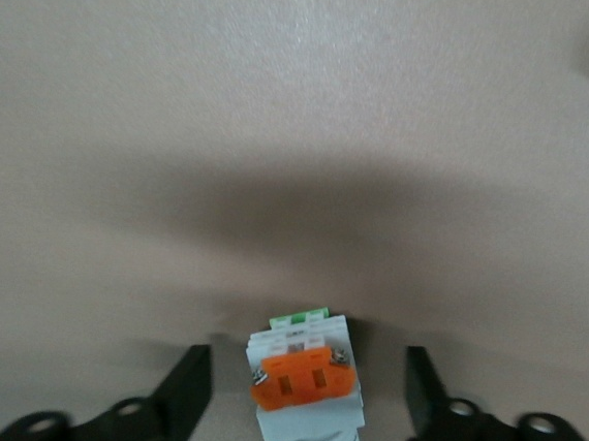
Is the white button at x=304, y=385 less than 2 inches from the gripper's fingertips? yes
